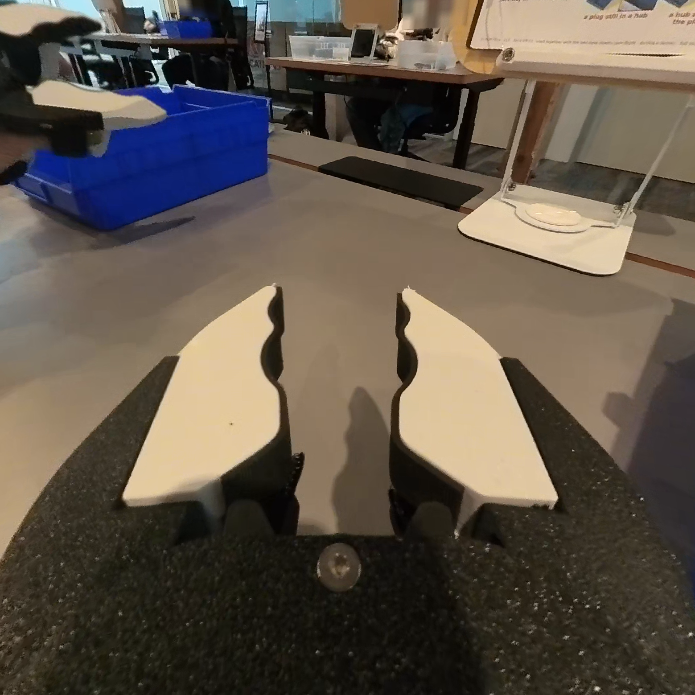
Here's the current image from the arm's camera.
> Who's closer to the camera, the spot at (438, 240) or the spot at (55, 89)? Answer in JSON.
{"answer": "spot at (55, 89)"}
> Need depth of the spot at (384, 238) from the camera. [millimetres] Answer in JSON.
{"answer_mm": 395}
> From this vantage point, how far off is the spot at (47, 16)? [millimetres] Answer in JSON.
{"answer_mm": 258}
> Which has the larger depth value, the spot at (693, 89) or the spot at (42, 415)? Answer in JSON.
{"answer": "spot at (693, 89)"}
